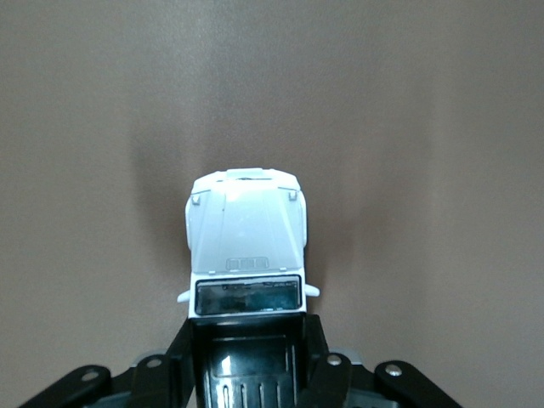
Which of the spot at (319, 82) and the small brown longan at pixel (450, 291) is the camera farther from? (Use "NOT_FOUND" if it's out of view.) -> NOT_FOUND
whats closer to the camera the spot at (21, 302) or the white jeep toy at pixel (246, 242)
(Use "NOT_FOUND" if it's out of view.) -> The white jeep toy at pixel (246, 242).
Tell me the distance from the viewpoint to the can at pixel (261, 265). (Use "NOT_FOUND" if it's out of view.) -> NOT_FOUND
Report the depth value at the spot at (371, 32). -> 152 millimetres.
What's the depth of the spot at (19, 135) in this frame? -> 151 millimetres.
